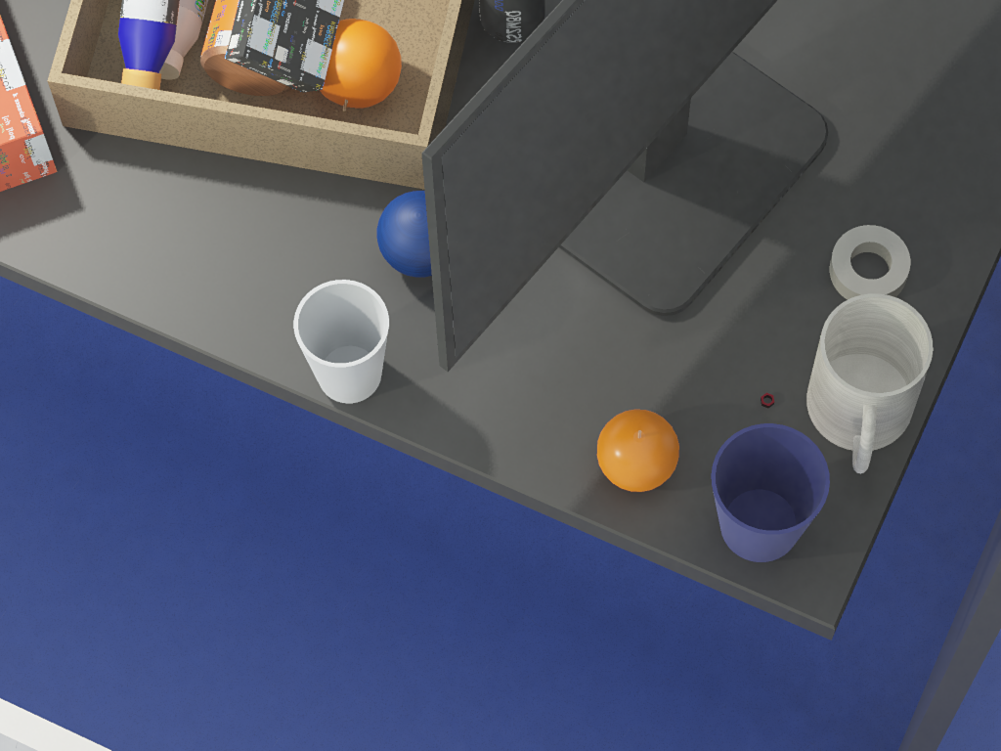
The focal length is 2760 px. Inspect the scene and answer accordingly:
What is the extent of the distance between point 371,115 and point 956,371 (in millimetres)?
912

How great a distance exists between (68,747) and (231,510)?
105.0 centimetres

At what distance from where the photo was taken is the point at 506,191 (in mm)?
1850

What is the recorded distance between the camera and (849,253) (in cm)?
212.8

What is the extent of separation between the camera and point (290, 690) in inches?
108.27

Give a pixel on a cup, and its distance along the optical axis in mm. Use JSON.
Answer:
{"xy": [343, 337], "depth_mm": 2108}

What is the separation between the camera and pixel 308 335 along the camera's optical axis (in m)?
2.062

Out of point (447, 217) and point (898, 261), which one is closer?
point (447, 217)

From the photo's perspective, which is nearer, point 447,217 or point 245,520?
point 447,217

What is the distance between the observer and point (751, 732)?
107.41 inches

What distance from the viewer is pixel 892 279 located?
2.119 m

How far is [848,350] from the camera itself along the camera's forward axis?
2.104 metres

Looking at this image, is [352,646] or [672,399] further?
[352,646]

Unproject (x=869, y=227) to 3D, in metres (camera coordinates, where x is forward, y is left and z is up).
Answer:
(2.136, -0.286, 0.115)

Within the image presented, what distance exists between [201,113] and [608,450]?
41.3 centimetres

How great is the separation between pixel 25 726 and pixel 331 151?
568 millimetres

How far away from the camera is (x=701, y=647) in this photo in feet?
9.062

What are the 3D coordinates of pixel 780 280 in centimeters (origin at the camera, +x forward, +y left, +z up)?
(214.1, -21.8, 7.4)

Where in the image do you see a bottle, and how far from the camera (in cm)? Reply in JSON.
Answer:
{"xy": [147, 39], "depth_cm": 214.0}
